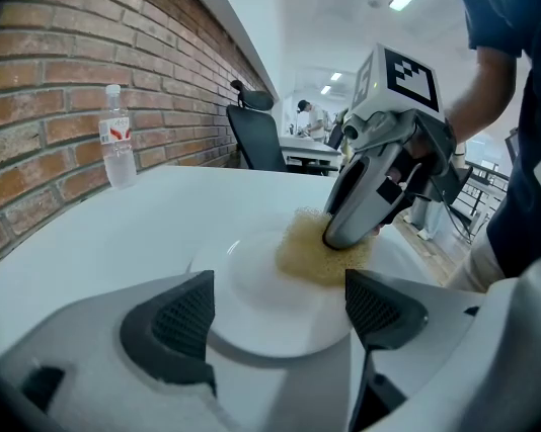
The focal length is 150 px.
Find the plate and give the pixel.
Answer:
[253, 288]

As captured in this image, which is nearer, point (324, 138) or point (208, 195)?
point (208, 195)

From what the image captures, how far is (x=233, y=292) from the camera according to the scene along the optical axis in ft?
0.377

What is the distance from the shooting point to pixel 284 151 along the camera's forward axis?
1099 millimetres

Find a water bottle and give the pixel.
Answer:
[117, 138]

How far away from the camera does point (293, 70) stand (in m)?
2.065

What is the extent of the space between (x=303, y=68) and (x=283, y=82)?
516 mm

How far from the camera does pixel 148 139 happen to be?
37.3cm

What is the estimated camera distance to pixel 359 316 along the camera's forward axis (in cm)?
6.8

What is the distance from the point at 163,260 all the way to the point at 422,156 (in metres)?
0.263

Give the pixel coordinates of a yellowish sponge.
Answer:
(313,250)

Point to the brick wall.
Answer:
(40, 73)

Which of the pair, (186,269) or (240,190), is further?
(240,190)

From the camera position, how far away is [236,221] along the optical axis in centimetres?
20.5

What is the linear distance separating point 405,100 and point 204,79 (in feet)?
2.746

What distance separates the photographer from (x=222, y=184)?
318 millimetres

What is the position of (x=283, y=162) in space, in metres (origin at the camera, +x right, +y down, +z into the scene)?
(0.090, -0.394, 1.075)

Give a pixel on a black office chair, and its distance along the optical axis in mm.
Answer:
[259,138], 814 mm

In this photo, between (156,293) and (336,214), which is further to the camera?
(336,214)

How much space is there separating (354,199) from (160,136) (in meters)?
0.589

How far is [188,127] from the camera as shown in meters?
0.548

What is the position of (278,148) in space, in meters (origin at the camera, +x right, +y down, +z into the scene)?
(0.050, -0.487, 1.030)
